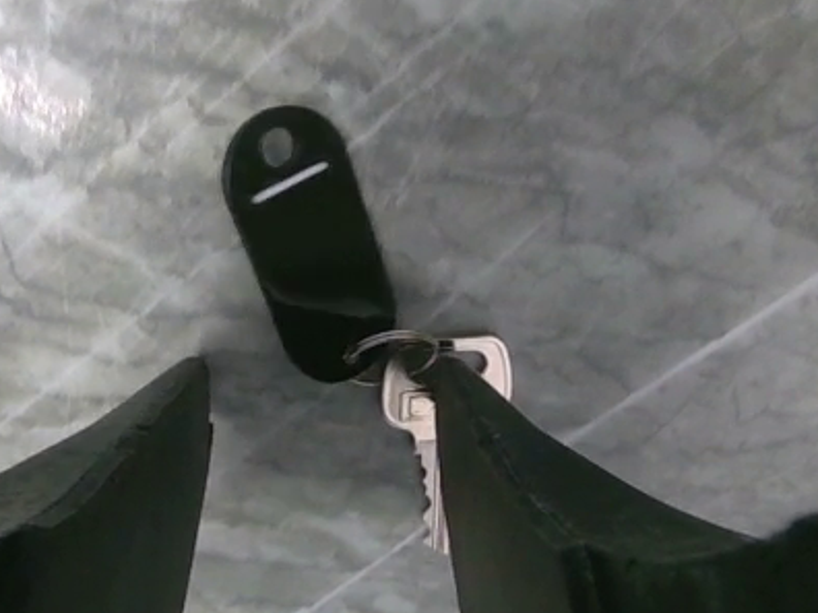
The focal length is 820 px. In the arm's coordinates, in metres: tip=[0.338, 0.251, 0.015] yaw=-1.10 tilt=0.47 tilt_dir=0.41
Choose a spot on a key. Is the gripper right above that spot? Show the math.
Key: pixel (407, 405)
Where the gripper would land: (318, 370)
Error right in the image ≈ 0.016 m
Error up in the image ≈ -0.006 m
Image right, in the arm's axes = (cos(yaw), sin(yaw)) = (cos(-1.10), sin(-1.10)) = (0.454, -0.891)
Image up, in the arm's axes = (-sin(yaw), cos(yaw)) = (0.891, 0.454)
Move = error right × image right + error up × image up = 0.016 × (0.454, -0.891) + (-0.006) × (0.891, 0.454) = (0.002, -0.017) m
Target = tip + move = (0.338, 0.251) + (0.002, -0.017) = (0.340, 0.234) m
Length of the move = √(0.002² + (-0.017)²) = 0.017 m
Lined up (within 0.02 m)? 0.017 < 0.02, so yes
